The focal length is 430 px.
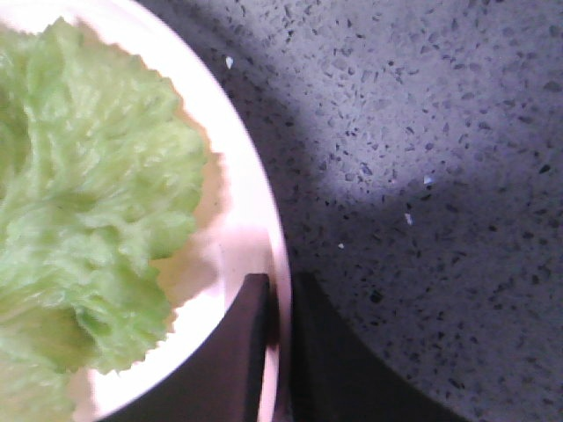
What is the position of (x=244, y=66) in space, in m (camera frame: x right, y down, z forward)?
(-0.011, -0.042, 0.137)

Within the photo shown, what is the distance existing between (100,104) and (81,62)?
13 mm

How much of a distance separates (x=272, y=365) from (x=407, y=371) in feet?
0.138

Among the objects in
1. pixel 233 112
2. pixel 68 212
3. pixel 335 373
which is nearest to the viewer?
pixel 335 373

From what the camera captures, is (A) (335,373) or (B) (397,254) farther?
(B) (397,254)

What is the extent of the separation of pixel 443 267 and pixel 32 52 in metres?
0.137

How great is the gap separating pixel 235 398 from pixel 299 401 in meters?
0.032

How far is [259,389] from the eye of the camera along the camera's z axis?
0.066 meters

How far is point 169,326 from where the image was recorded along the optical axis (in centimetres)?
14.2

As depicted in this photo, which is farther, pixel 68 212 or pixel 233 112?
pixel 68 212

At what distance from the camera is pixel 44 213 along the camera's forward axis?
135mm

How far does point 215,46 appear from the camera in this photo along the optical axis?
0.458 ft

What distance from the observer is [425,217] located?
4.89 inches

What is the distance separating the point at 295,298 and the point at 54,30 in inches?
4.31

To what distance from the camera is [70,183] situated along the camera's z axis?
139 mm

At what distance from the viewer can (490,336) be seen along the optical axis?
0.120 metres

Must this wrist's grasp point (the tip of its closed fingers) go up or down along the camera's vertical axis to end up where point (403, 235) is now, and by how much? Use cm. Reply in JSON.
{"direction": "up", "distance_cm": 1.9}

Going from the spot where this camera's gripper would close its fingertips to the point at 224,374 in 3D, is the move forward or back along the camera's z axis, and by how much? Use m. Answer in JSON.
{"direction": "back", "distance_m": 0.050}

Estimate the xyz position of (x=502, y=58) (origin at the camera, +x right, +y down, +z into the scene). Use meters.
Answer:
(0.060, -0.038, 0.118)

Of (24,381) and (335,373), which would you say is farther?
(24,381)

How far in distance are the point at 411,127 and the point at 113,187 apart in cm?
9.2

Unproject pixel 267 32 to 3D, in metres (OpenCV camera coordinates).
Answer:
(-0.004, -0.051, 0.135)

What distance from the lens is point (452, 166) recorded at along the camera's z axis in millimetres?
122

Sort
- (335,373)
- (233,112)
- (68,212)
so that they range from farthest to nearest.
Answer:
(68,212), (233,112), (335,373)

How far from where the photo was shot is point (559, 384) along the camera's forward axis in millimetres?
115

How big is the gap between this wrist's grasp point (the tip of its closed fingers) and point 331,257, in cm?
2.3

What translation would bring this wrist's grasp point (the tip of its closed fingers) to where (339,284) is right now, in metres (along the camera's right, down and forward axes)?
(0.018, -0.004, 0.011)
